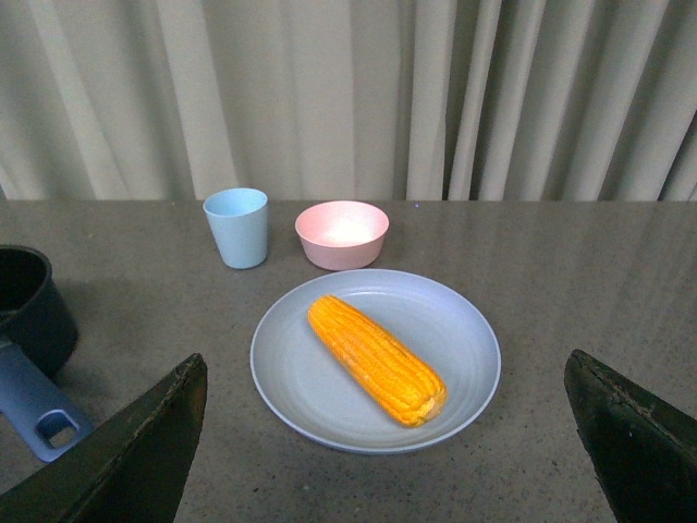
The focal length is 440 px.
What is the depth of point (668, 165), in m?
0.651
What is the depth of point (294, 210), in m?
0.680
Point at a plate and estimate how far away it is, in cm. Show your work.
Location: (301, 381)
Endpoints: (251, 361), (500, 361)
Size in the image = 500 − 251 = 249 px
True size ≈ 21.6 cm
Distance = focal length × true size ÷ size in the image = 440 × 21.6 ÷ 249 = 38.2 cm
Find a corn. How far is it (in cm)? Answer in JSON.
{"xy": [400, 381], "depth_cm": 33.5}
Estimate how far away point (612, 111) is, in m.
0.611
